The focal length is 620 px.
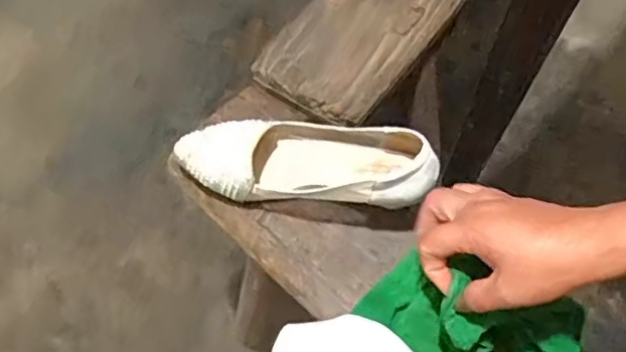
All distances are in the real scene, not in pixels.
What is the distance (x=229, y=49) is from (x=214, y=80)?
6.5 cm

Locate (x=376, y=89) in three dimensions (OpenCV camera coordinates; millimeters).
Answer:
(66, -89, 639)

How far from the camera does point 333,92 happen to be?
633mm

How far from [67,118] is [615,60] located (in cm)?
107.6

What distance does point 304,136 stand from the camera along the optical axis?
24.34 inches

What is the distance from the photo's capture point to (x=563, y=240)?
403 mm

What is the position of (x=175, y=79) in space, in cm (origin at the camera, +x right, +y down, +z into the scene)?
(-25.8, -18.1, 117.1)

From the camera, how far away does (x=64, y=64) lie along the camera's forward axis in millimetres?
1207

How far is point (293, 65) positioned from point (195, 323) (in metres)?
0.54

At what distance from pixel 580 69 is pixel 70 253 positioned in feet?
3.45

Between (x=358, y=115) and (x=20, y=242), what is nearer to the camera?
(x=358, y=115)

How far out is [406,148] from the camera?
1.883ft

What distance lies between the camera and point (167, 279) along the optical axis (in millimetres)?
1063

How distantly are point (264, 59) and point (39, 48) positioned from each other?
0.80m

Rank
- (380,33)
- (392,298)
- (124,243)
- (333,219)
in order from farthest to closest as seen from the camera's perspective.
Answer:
(124,243)
(380,33)
(333,219)
(392,298)

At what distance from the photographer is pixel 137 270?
107.3cm

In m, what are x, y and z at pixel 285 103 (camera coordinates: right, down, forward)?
(-0.030, -0.079, 0.672)

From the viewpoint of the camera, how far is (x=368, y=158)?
589mm

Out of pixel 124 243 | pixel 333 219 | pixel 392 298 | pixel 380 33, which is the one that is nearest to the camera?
pixel 392 298

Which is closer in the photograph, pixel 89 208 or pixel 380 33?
pixel 380 33

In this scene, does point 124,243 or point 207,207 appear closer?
point 207,207

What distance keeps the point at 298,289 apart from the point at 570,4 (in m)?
0.37

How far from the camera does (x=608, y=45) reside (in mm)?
1238
